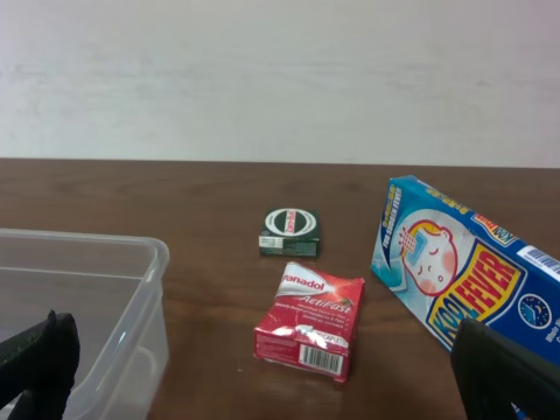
left/right distance from the fingertips to the packet near <306, 327>
Give it in inches.

right: 1.1 in

Project the fingertip-to-packet near <306, 327> vector onto the approach axis: how long is it? Give it in inches.

~5.5 in

